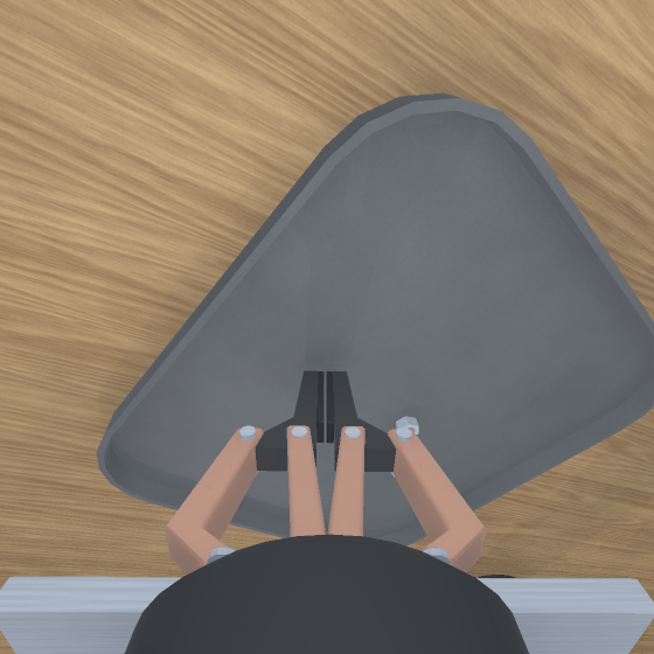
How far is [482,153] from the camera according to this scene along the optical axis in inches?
4.12

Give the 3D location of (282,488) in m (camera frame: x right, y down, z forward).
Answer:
(-0.024, 0.087, 0.198)

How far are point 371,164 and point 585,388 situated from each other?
0.152 meters

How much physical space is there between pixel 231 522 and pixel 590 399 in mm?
193

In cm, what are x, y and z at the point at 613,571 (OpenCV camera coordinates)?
(28.3, 24.1, 36.3)

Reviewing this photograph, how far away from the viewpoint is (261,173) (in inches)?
4.09

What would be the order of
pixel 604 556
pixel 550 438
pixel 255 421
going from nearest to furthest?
pixel 255 421 < pixel 550 438 < pixel 604 556

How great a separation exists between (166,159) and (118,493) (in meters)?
0.170

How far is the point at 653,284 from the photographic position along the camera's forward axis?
145 millimetres

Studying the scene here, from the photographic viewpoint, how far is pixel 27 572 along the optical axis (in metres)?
0.228

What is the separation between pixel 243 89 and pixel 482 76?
62mm

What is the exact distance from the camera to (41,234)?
0.107 m

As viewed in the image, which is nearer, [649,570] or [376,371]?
[376,371]

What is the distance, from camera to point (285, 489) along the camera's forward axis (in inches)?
7.84

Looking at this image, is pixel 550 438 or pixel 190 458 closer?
pixel 190 458

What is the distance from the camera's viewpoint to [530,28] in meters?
0.091

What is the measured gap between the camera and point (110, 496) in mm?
190
